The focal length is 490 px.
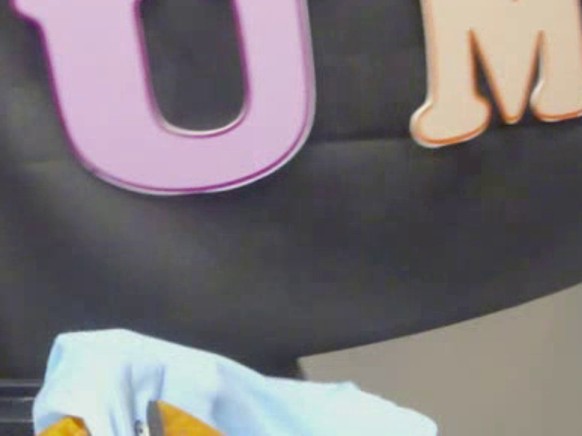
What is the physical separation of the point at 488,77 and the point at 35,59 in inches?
19.53

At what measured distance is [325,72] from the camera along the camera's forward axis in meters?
0.49

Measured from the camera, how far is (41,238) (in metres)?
0.51

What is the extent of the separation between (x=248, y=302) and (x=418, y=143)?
0.29 meters

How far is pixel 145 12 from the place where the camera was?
430 mm

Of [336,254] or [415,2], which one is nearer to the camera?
[415,2]

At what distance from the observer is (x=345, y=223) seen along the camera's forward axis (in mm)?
572

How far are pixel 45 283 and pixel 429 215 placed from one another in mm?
472

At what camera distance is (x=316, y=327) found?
24.51 inches

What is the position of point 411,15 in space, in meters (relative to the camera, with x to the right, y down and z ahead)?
(0.141, -0.235, 0.472)

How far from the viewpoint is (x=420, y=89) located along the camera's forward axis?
51.0cm

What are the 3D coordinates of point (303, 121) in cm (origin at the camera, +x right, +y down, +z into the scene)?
(1.6, -11.4, 50.7)

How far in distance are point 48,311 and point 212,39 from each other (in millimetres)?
417

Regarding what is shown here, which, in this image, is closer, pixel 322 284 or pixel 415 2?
pixel 415 2

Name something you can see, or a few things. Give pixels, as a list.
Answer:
- pale blue garment (280, 421)
- flat grey board (558, 412)

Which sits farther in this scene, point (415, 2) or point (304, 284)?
point (304, 284)

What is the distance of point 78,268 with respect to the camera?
0.54m

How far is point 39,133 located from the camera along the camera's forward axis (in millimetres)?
465
